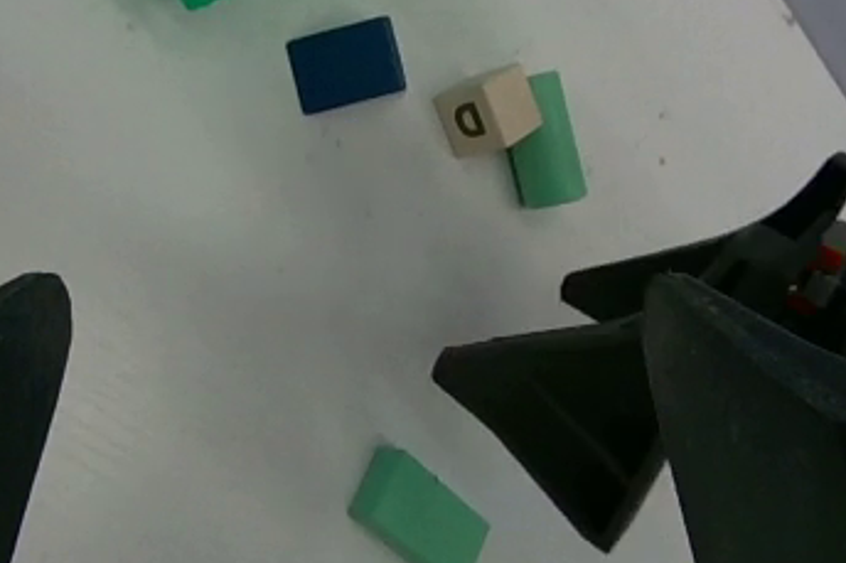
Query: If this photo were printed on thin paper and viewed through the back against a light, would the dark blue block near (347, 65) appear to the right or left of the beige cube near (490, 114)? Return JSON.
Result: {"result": "right"}
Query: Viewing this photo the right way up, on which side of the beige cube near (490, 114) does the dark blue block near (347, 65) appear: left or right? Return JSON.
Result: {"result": "left"}
